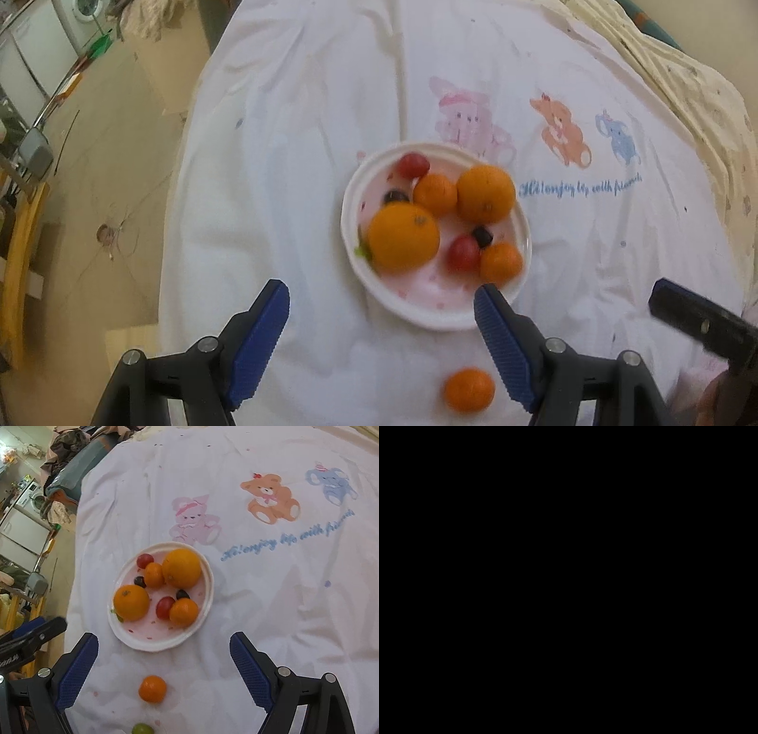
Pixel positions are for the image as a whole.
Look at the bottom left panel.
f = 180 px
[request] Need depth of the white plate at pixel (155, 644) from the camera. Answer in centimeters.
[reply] 26.0
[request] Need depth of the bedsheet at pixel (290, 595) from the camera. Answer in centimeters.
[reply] 22.9
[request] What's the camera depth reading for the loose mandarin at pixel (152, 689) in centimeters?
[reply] 21.6
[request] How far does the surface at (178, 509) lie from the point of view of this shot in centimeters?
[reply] 38.9
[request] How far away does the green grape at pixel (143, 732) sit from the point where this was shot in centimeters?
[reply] 18.5
